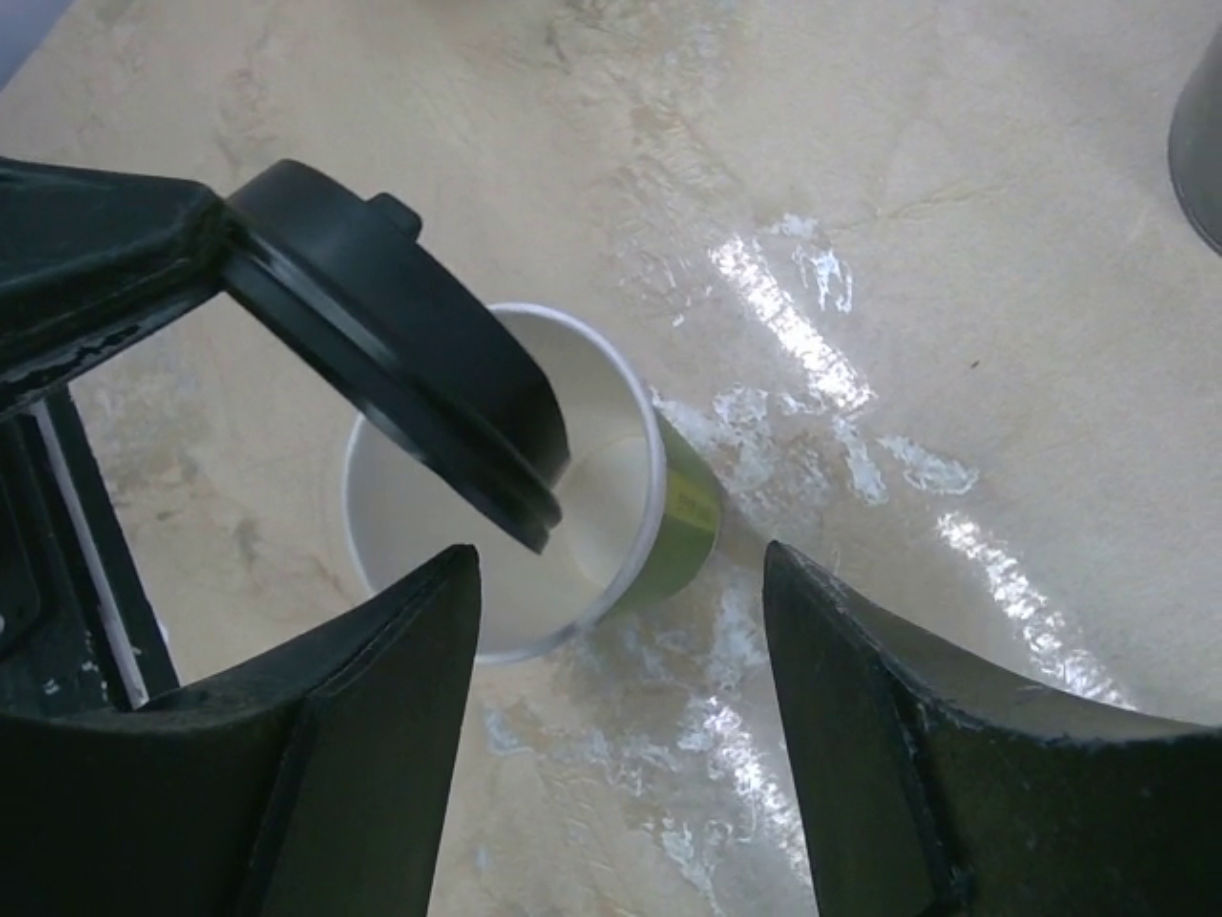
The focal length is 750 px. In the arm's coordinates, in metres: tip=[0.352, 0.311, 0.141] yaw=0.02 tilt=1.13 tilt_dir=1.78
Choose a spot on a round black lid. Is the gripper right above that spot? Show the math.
Round black lid: at (401, 337)
Where the gripper would land: (619, 560)
Gap right in the picture ≈ -0.007 m
Gap up in the picture ≈ 0.026 m
Picture right, in the arm's axes = (cos(yaw), sin(yaw)) = (cos(0.02), sin(0.02)) = (1.000, 0.020)
Picture up, in the arm's axes = (-sin(yaw), cos(yaw)) = (-0.020, 1.000)
Move = gap right × picture right + gap up × picture up = -0.007 × (1.000, 0.020) + 0.026 × (-0.020, 1.000) = (-0.008, 0.026) m
Target = tip + move = (0.352, 0.311) + (-0.008, 0.026) = (0.344, 0.337) m
Length of the move = √((-0.008)² + 0.026²) = 0.027 m
Lined up (within 0.02 m)? 0.027 ≥ 0.02, so no
